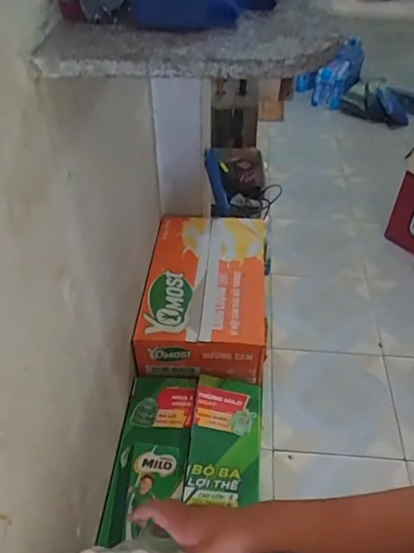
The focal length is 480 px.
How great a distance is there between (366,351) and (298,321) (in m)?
0.265

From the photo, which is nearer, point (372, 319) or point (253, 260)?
point (253, 260)

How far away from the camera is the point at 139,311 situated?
98.1 cm

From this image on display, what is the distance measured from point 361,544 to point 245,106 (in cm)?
154.3

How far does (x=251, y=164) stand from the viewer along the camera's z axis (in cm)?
162.1

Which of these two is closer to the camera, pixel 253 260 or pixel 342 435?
pixel 253 260

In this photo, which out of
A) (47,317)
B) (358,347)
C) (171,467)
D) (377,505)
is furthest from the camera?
(358,347)

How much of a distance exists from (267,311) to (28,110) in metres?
1.432

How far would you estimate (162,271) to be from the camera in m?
1.103

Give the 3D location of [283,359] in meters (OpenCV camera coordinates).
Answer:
(0.276, 0.300, 1.725)

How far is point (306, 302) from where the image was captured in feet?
6.201

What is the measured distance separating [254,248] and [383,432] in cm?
85.7

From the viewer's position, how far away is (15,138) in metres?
0.438

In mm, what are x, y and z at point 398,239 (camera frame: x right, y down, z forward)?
(893, -170, 2270)

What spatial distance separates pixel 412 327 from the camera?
1.800m

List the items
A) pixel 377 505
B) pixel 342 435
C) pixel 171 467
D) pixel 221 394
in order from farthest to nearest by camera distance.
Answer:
pixel 342 435 → pixel 221 394 → pixel 171 467 → pixel 377 505

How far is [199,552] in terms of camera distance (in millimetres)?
476

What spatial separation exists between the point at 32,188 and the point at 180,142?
2.441ft

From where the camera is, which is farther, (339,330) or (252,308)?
(339,330)

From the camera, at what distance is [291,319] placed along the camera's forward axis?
181.4 centimetres

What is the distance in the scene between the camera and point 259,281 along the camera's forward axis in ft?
3.624

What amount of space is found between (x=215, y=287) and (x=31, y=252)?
624 millimetres

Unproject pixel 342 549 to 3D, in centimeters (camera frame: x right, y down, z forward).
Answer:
(12.8, 25.7, 44.4)
